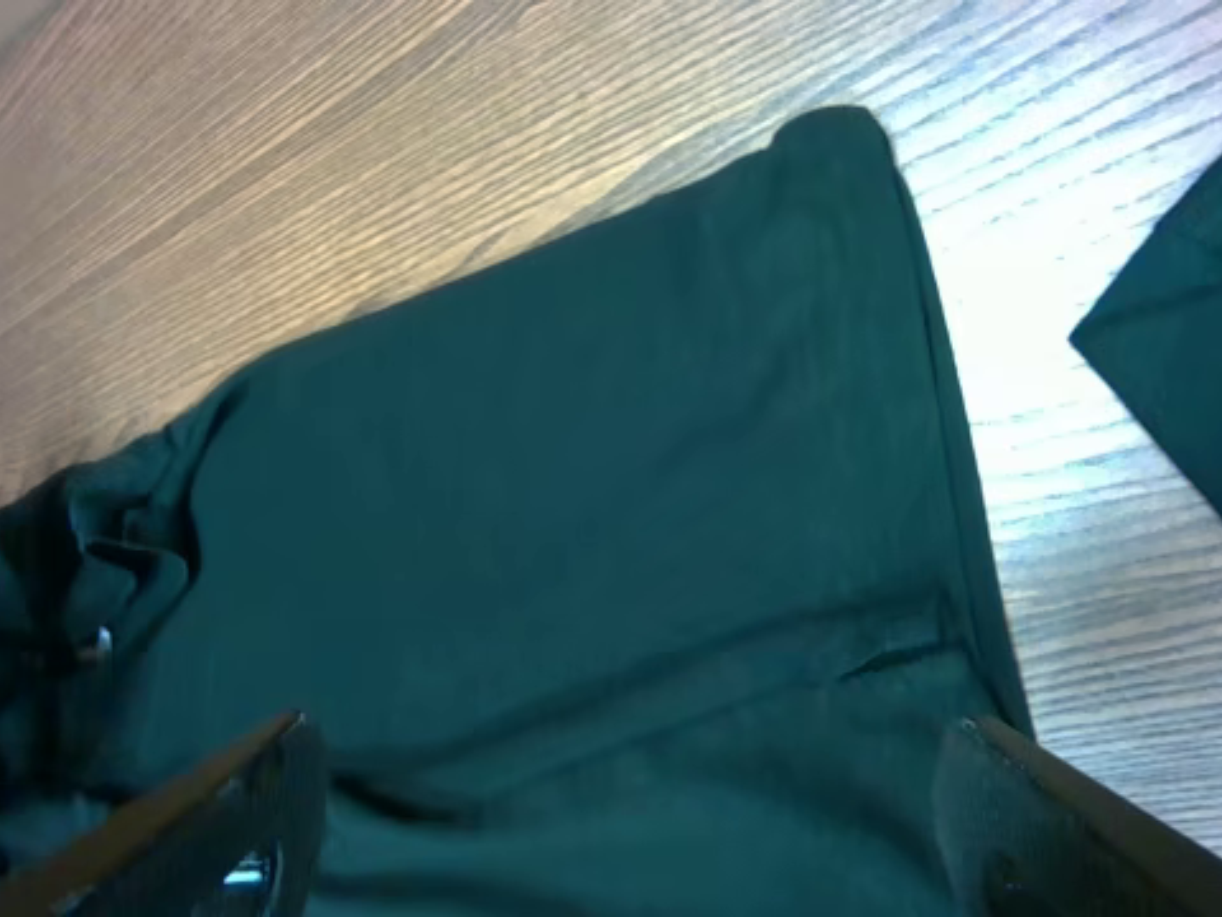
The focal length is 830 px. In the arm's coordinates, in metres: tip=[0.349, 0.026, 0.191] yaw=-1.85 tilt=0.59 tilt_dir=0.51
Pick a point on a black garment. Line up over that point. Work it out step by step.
Black garment: pixel (561, 531)
Where the gripper would land: (887, 549)
Offset right in the picture: about -0.126 m
Offset up in the picture: about -0.002 m
Picture right, in the arm's axes = (cos(yaw), sin(yaw)) = (cos(-1.85), sin(-1.85)) = (-0.276, -0.961)
Picture up, in the arm's axes = (-sin(yaw), cos(yaw)) = (0.961, -0.276)
Move = offset right * picture right + offset up * picture up = -0.126 * (-0.276, -0.961) + (-0.002) * (0.961, -0.276) = (0.033, 0.122) m
New position = tip + move = (0.349, 0.026) + (0.033, 0.122) = (0.382, 0.148) m
Length of the move = sqrt(0.033^2 + 0.122^2) = 0.126 m
Lined up to begin with (within 0.02 m)? 0.126 >= 0.02, so no
